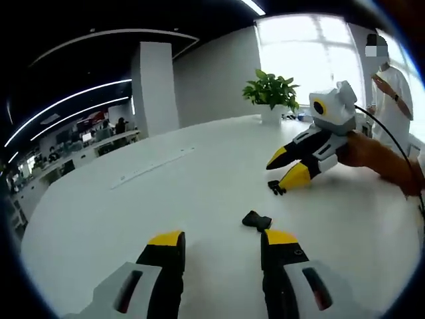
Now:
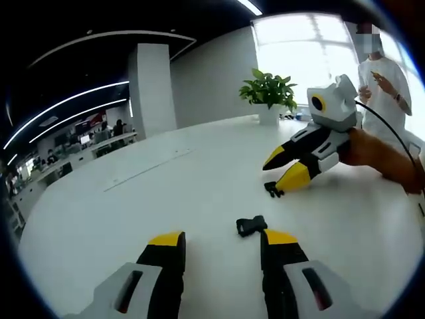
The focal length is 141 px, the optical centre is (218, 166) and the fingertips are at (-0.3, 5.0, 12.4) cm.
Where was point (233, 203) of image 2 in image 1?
[236, 201]
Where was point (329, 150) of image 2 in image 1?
[329, 152]
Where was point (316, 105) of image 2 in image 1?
[317, 109]
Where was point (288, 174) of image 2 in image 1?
[290, 173]
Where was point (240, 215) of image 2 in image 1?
[244, 212]
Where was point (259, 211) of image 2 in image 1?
[263, 208]
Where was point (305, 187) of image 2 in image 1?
[306, 186]
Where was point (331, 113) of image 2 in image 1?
[332, 117]
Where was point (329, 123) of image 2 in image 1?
[329, 127]
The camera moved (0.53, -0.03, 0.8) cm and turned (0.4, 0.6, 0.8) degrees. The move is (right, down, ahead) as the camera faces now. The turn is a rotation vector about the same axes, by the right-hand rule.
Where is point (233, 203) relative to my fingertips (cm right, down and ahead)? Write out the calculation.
Same point in image 1: (236, 201)
Lens distortion: small
Without the rotation = (236, 201) rotated by (-0.4, -0.6, -0.8) degrees = (235, 202)
Disparity in x = 235 - 233 = 2 px, too small to triangulate
Estimated depth: about 17.5 cm
Right of the camera: about 2.0 cm
Down from the camera: about 4.8 cm
From the fingertips = (right, down, depth) - fingertips = (2.0, 4.8, 17.5) - (-0.3, 5.0, 12.4) = (2.3, -0.2, 5.1) cm
Is that point where the fingertips would close? no
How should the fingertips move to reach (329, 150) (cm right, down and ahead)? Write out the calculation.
Same point in image 1: (329, 152)
Lens distortion: too large to triangulate
Estimated depth: about 14.0 cm
Right of the camera: about 14.6 cm
Down from the camera: about -2.1 cm
From the fingertips = (right, down, depth) - fingertips = (14.6, -2.1, 14.0) - (-0.3, 5.0, 12.4) = (14.9, -7.1, 1.6) cm
Is that point where the fingertips would close? no
